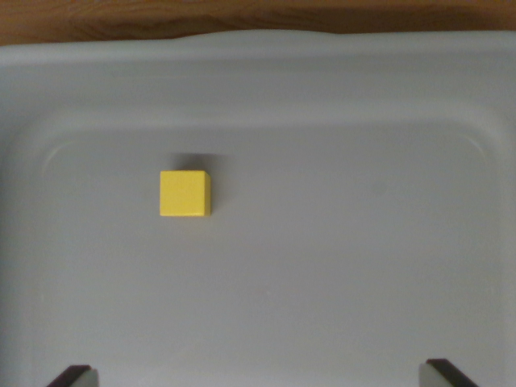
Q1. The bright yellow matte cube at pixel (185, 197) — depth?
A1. About 0.477 metres.

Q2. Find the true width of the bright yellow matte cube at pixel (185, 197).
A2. About 0.048 metres across.

